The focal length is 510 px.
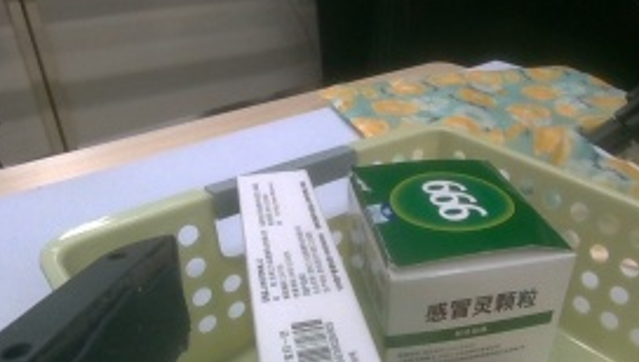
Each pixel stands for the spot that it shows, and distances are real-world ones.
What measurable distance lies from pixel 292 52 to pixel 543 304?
1.768 metres

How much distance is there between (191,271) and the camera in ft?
0.742

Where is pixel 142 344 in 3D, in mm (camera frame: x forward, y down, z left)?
(78, 25, 26)

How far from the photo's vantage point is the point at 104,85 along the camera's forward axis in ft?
4.984

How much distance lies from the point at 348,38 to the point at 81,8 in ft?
2.452

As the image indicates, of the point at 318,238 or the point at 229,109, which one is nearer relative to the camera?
the point at 318,238

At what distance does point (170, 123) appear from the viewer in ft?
5.502

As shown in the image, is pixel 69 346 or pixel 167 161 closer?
pixel 69 346

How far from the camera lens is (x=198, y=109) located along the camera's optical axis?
5.657 feet

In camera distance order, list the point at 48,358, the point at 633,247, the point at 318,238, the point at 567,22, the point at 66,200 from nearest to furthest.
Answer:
the point at 48,358 < the point at 318,238 < the point at 633,247 < the point at 66,200 < the point at 567,22

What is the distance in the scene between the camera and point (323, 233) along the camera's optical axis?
0.561 ft

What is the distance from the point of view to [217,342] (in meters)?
0.243

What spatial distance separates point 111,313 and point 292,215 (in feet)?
0.370

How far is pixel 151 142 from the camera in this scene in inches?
20.20

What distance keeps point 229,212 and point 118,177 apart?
22.3 cm

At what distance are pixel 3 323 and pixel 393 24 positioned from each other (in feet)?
4.406

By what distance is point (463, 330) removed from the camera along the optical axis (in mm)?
195

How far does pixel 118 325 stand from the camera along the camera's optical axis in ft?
0.237

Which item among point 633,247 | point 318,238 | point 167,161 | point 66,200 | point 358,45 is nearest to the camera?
point 318,238

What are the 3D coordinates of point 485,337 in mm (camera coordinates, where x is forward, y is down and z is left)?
(199, 64, -68)

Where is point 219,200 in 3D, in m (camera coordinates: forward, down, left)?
(0.225, 0.009, 0.042)

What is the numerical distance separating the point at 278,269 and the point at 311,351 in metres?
0.036
